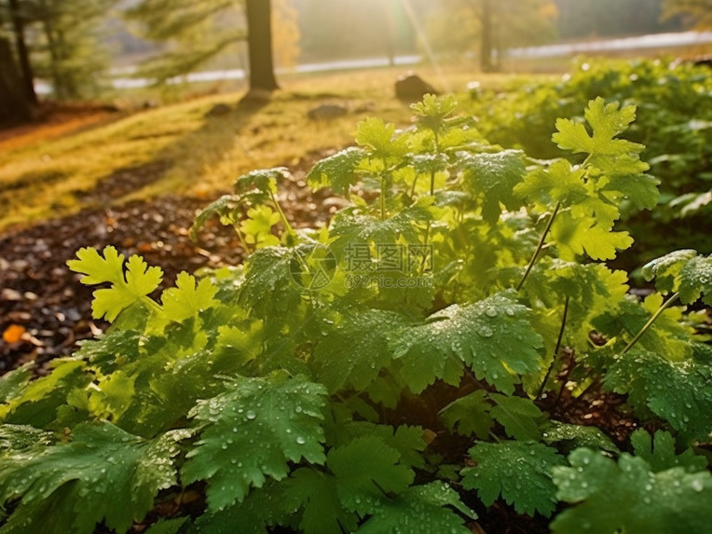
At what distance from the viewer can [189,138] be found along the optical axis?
9.95 metres

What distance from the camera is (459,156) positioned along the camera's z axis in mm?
1878

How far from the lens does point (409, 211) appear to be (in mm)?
1746

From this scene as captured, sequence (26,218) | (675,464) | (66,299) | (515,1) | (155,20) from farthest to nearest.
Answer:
1. (515,1)
2. (155,20)
3. (26,218)
4. (66,299)
5. (675,464)

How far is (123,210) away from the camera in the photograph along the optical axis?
239 inches

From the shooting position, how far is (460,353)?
4.44ft

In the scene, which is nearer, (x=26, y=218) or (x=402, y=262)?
(x=402, y=262)

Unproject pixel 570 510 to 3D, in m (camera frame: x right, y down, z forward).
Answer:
(0.38, 0.43, 1.00)

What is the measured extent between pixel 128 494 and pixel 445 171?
1683 mm

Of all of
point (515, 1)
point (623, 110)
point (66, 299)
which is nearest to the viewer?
point (623, 110)

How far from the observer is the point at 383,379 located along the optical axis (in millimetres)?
1758

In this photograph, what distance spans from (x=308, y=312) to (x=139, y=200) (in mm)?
5144

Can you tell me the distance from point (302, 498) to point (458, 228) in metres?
1.15

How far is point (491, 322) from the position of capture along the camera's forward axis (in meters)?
1.44

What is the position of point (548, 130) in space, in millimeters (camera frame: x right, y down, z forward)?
(1897, -1350, 5563)

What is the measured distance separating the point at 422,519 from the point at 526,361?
1.47 ft

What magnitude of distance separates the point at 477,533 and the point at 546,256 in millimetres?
1027

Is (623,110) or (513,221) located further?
(513,221)

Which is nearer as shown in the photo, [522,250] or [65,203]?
[522,250]

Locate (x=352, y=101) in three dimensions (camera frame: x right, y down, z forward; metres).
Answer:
(-0.07, -3.47, 11.86)

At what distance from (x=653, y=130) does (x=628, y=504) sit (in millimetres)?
5172

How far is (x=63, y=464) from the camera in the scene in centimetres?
136

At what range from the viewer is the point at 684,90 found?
20.8ft
